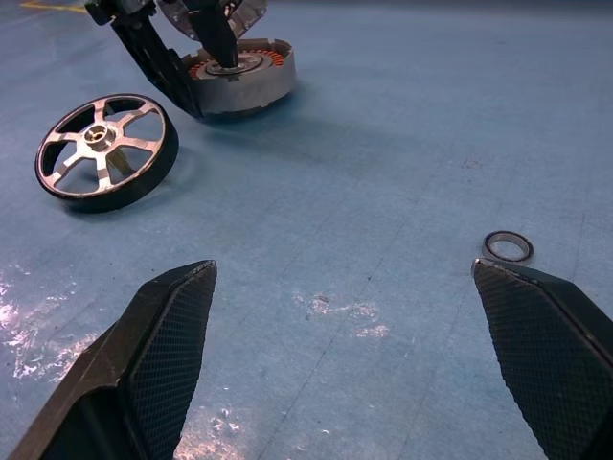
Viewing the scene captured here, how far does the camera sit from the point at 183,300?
8.0 centimetres

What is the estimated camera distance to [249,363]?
148mm

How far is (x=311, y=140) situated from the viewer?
261 mm

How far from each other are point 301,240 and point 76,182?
6.42 inches

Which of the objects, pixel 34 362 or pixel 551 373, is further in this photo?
pixel 34 362

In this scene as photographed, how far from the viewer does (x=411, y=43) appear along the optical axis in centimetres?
36.8

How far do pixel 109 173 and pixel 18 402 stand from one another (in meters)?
0.129

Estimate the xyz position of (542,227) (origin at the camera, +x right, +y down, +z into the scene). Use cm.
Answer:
(11.6, -0.1, 18.0)

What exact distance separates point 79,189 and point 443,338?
23.0 cm

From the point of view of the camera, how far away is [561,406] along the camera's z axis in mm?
68

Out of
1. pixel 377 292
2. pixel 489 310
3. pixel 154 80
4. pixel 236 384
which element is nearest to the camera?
pixel 489 310

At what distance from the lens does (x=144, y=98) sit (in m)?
0.252

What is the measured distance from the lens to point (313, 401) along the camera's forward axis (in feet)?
0.441

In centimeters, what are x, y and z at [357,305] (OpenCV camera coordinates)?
(2.4, 3.2, 16.1)

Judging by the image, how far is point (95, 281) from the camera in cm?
18.8

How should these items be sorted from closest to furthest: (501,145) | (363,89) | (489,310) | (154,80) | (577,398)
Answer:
(577,398) → (489,310) → (501,145) → (154,80) → (363,89)

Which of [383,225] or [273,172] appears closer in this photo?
[383,225]

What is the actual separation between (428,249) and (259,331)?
0.284ft

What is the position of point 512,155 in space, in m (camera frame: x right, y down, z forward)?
(0.125, -0.044, 0.223)

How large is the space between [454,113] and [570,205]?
106 mm

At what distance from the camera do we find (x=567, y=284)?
0.248 ft

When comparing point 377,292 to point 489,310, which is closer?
point 489,310

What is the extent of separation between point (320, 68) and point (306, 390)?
0.297m
